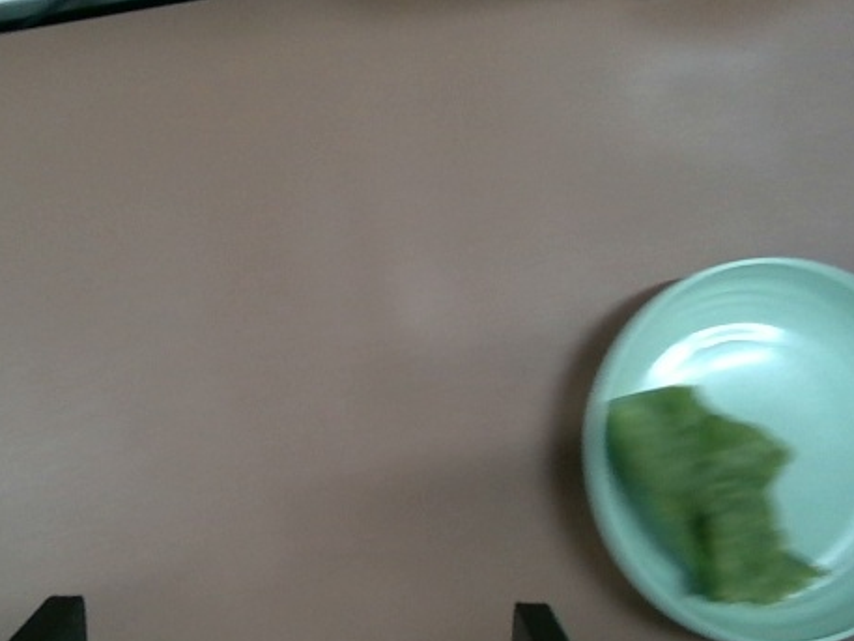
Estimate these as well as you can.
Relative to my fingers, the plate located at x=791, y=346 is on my right.
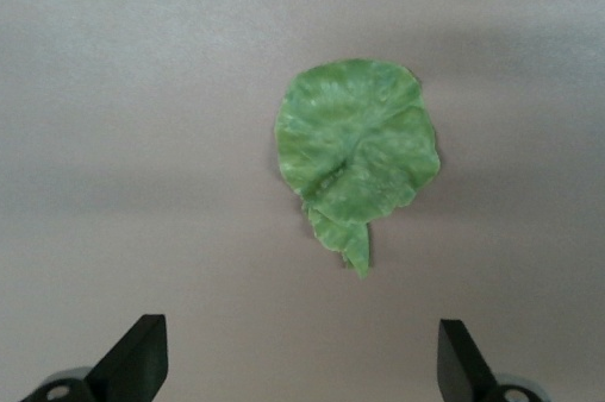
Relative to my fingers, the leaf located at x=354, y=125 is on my right.
